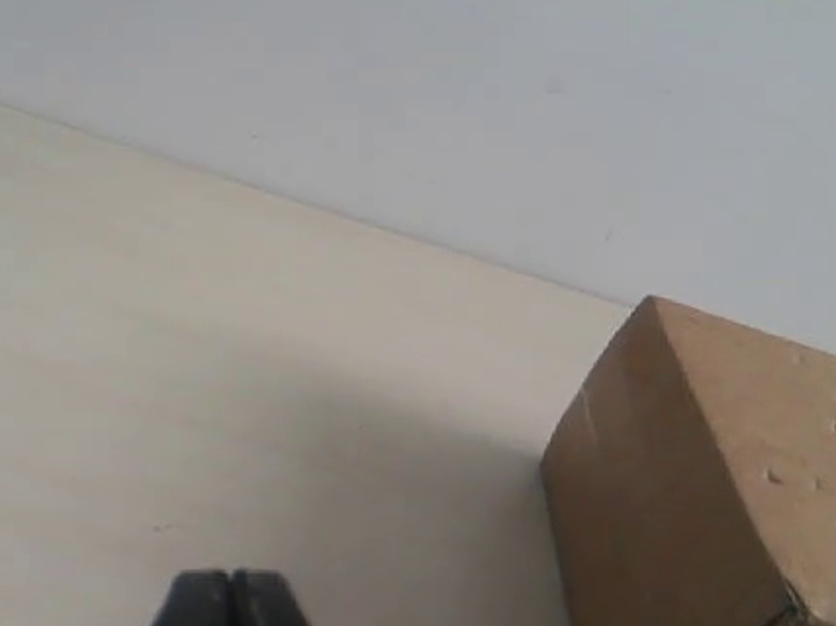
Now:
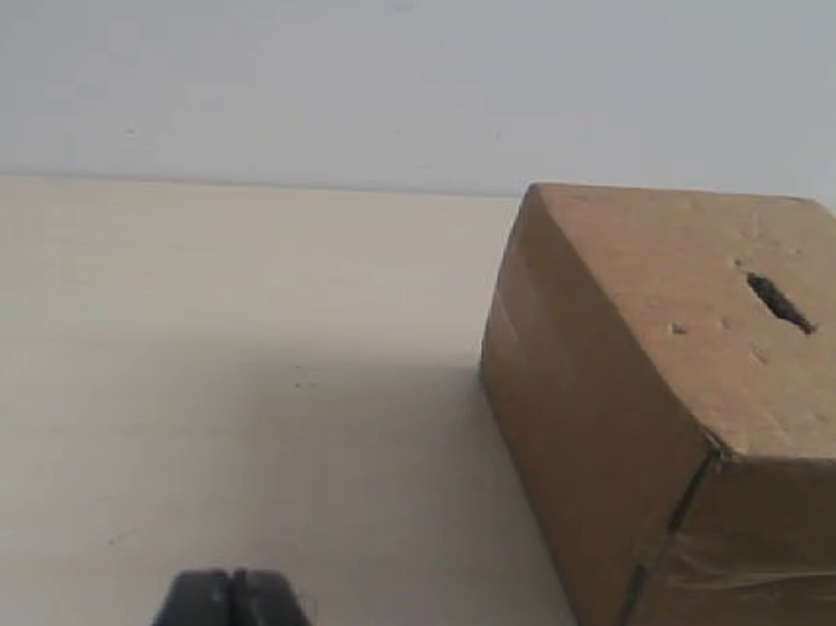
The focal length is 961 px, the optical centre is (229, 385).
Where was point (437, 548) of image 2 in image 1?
[467, 624]
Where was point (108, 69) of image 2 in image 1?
[251, 75]
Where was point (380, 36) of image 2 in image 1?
[522, 113]
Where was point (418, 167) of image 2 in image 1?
[521, 247]
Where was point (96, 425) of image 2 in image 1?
[163, 413]
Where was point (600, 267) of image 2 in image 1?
[705, 395]
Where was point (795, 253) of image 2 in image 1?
out of view
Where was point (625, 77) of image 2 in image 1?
[749, 215]
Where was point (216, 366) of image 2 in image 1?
[287, 388]
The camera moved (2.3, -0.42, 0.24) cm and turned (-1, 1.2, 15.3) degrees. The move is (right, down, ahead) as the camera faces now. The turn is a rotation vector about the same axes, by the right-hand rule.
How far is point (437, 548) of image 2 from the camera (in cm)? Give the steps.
Match in image 1: (467, 624)
Lens distortion: small
With the camera's turn undone = (467, 624) rotated by (1, -1.2, -15.3) degrees = (497, 537)
Shift in x = 497 - 437 = 60 px
Pixels from centre = 497 - 229 = 268 px
Depth = (focal length * move right - pixels from centre * move ahead) / shift = (961 * 2.3 - 268 * 0.24) / 60 = (2210.3 - 64.32) / 60 = 2145.98 / 60 = 35.8 cm
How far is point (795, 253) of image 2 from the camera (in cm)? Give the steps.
Match in image 1: out of view, so can't triangulate
Estimated depth ~ 35.6 cm
